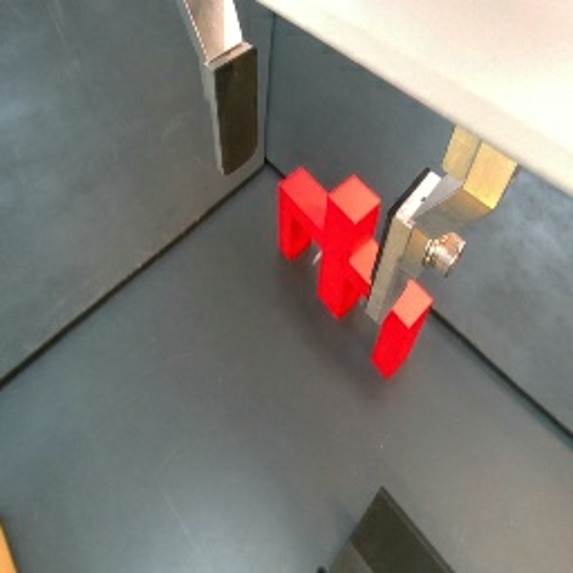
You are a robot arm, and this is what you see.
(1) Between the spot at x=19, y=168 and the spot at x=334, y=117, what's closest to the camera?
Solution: the spot at x=19, y=168
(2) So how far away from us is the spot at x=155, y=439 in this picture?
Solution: 11.4 inches
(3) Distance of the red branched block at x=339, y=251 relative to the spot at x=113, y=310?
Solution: 8.9 inches
